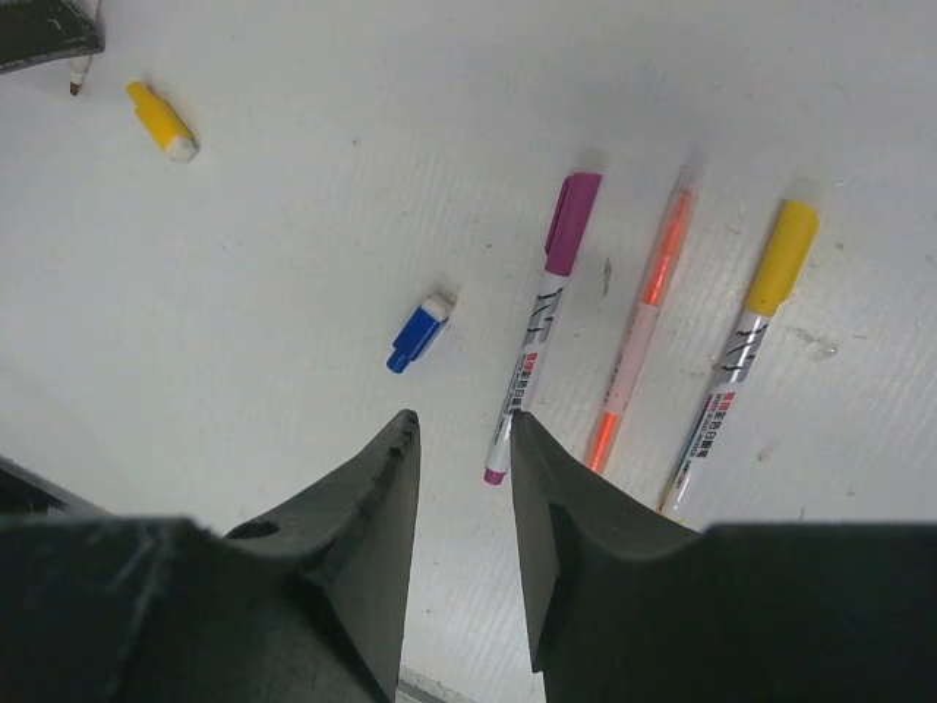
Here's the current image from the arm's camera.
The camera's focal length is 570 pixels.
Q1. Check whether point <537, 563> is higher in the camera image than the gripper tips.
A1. No.

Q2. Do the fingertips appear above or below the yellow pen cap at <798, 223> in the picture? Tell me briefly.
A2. The fingertips appear below the yellow pen cap at <798, 223> in the picture.

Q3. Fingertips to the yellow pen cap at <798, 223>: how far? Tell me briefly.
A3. That's about 14.8 cm.

